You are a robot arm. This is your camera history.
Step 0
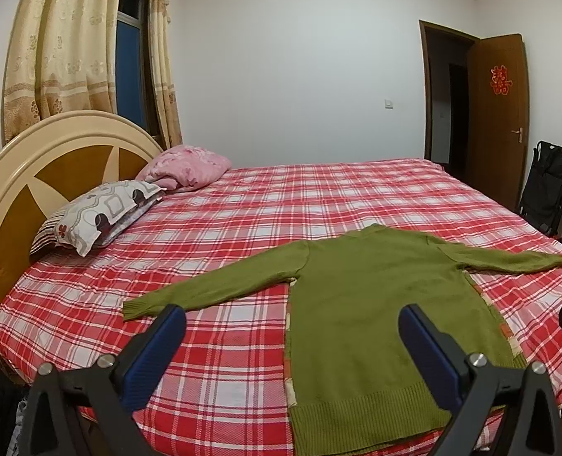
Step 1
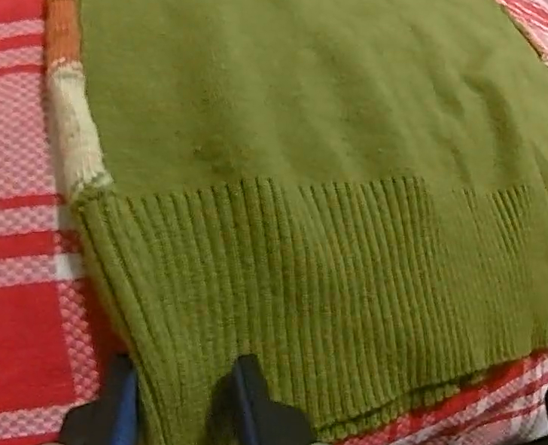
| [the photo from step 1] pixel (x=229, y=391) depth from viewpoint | 11.6 centimetres. |
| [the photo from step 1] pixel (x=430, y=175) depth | 18.4 centimetres. |
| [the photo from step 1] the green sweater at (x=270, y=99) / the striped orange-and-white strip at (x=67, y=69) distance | 7.0 centimetres. |
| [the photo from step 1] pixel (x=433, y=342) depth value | 15.7 centimetres. |
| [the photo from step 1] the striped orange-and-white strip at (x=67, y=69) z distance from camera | 12.6 centimetres. |
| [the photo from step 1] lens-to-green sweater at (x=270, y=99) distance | 15.9 centimetres. |
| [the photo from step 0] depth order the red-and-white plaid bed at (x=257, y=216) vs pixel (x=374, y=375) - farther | The red-and-white plaid bed at (x=257, y=216). |
